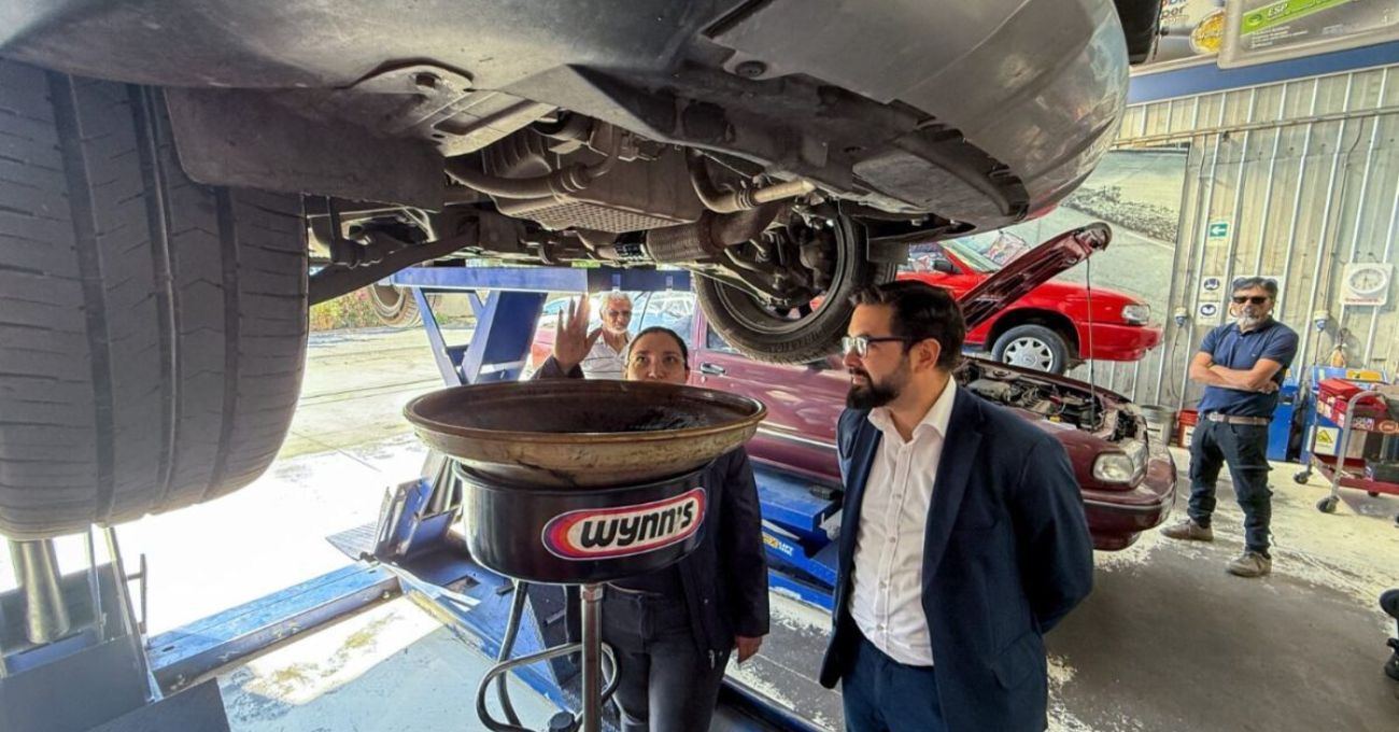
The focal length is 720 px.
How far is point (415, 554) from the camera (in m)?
2.872
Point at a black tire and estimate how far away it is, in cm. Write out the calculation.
Position in the image: (805, 327)
Endpoints: (723, 336), (896, 266)
Span in the image = sqrt((896 - 723)^2 + (336 - 266)^2) = 187 px
Real span ≈ 67.9 cm
Depth = focal length * real span / span in the image = 720 * 67.9 / 187 = 261.4 cm
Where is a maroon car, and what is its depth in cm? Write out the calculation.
Position in the image: (1039, 396)
Endpoints: (694, 367), (1169, 451)
Span in the image = sqrt((1169 - 694)^2 + (451 - 367)^2) = 482 px
Real span ≈ 231.0 cm
Depth = focal length * real span / span in the image = 720 * 231.0 / 482 = 345.1 cm
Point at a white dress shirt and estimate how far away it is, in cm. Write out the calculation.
Position in the image: (899, 534)
Endpoints: (887, 653), (949, 380)
Span in the image = sqrt((949 - 887)^2 + (653 - 380)^2) = 280 px
Real span ≈ 63.1 cm
Depth = focal length * real span / span in the image = 720 * 63.1 / 280 = 162.3 cm
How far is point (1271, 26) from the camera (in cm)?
449.4
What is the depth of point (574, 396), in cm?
134.5
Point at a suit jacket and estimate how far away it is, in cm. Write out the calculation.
Position in the image: (717, 555)
Endpoints: (579, 368), (750, 637)
Span in the image = sqrt((750 - 579)^2 + (637 - 368)^2) = 319 px
Real span ≈ 78.1 cm
Depth = focal length * real span / span in the image = 720 * 78.1 / 319 = 176.3 cm
